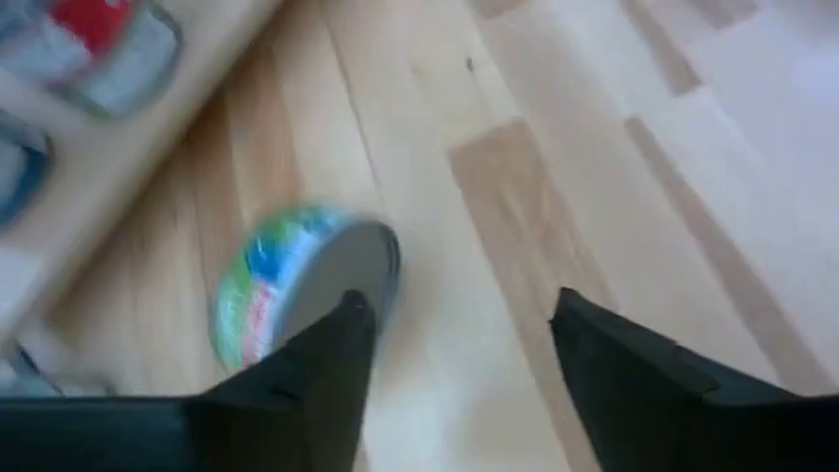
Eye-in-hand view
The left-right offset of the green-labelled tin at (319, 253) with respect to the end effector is 48 mm left.
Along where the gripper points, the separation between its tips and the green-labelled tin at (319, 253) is 45 mm.
